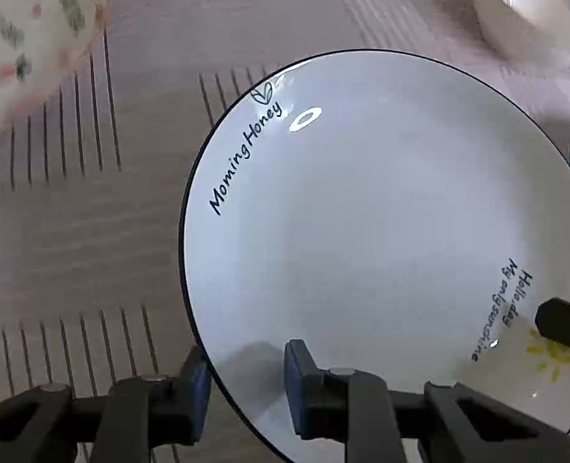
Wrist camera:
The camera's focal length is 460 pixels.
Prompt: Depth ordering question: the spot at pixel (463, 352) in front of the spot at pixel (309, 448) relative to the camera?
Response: no

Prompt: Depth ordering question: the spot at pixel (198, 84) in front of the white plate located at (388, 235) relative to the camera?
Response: no

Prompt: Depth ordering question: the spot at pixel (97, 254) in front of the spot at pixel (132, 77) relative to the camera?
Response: yes

